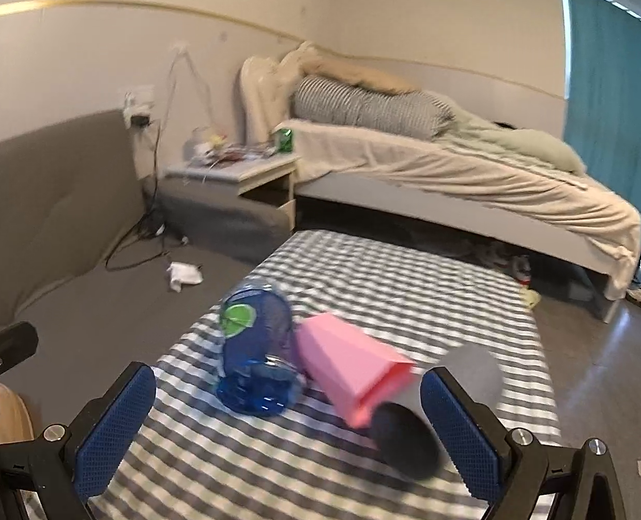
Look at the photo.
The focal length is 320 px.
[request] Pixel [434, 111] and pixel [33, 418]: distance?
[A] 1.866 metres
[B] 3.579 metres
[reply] A
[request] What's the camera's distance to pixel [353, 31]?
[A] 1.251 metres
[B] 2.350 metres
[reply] B
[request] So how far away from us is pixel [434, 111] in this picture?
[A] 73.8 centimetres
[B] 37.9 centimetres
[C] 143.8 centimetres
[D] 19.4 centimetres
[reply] C
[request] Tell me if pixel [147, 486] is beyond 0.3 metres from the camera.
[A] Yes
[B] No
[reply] B
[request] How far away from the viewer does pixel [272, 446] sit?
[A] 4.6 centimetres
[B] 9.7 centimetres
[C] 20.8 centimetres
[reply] C
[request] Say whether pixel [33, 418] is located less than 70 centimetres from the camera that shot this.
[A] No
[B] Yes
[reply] B
